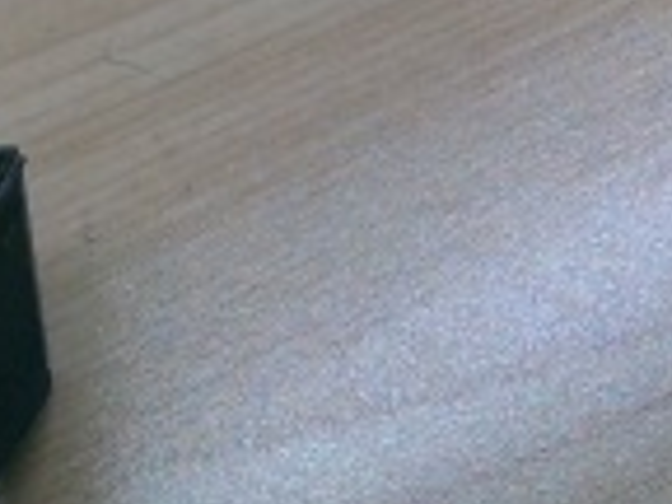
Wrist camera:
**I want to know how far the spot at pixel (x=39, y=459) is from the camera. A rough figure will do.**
Approximately 10cm

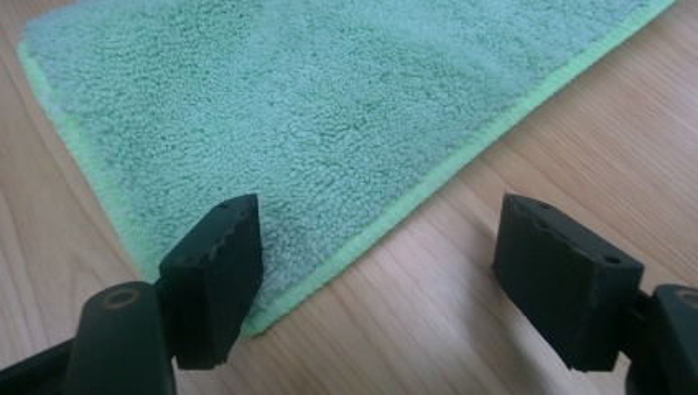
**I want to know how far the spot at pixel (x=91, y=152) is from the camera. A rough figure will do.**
Approximately 11cm

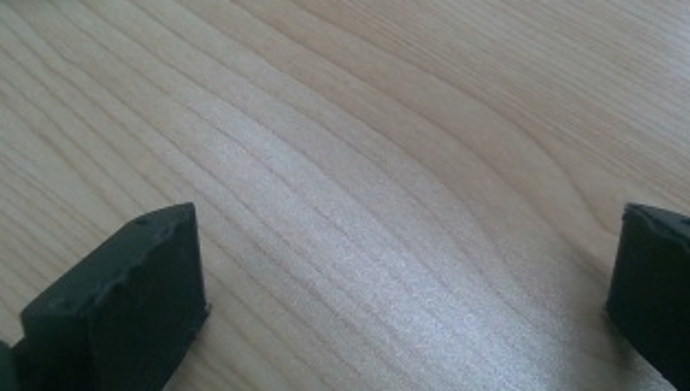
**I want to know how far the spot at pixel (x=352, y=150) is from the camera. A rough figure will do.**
Approximately 12cm

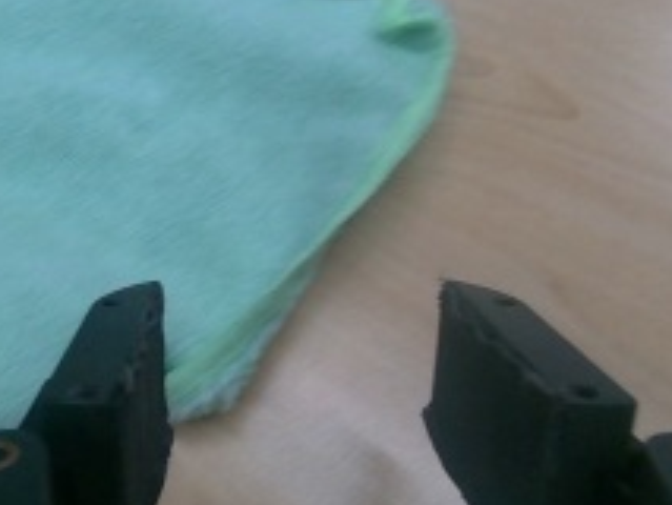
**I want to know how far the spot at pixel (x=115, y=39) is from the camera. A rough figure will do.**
Approximately 20cm

